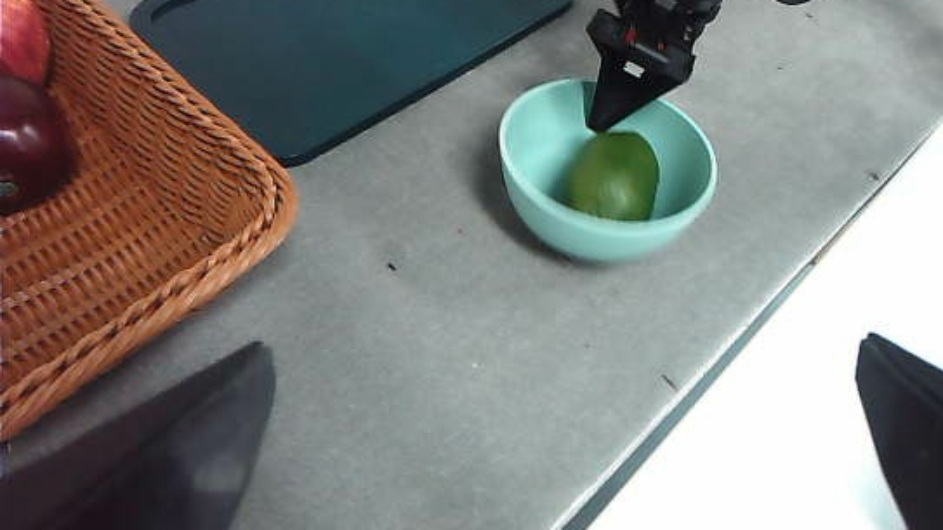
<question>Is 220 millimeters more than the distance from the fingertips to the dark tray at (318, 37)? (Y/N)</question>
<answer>N</answer>
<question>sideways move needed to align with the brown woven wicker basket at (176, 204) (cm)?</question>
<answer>left by 20.4 centimeters</answer>
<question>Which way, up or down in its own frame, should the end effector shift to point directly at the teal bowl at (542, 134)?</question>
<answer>down</answer>
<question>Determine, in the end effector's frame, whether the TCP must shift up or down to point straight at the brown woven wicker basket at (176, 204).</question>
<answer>down</answer>
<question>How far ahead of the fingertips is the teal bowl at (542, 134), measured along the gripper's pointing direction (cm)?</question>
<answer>33.3 centimeters</answer>
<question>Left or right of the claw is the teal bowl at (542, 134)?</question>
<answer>left</answer>
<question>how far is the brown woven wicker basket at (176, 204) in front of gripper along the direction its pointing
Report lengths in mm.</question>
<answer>272 millimeters</answer>
